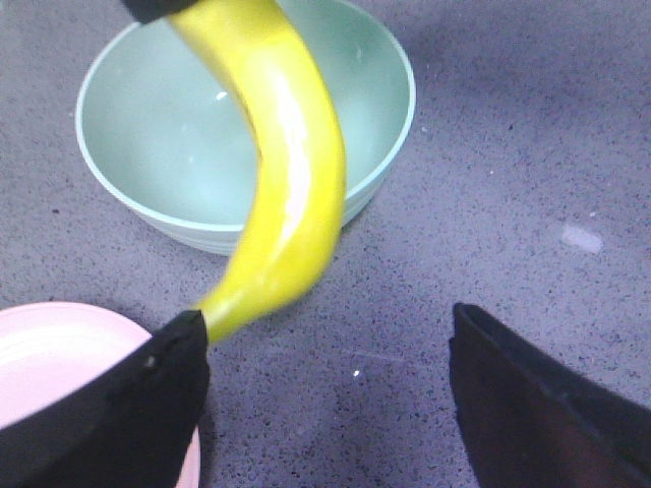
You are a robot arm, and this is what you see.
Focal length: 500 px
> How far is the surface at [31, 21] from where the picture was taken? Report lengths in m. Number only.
0.476
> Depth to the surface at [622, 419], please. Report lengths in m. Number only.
0.067
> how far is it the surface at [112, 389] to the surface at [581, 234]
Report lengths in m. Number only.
0.344
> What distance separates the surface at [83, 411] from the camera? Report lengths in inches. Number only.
2.8
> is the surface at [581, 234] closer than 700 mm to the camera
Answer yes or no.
Yes
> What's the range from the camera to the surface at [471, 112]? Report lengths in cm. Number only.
41.3
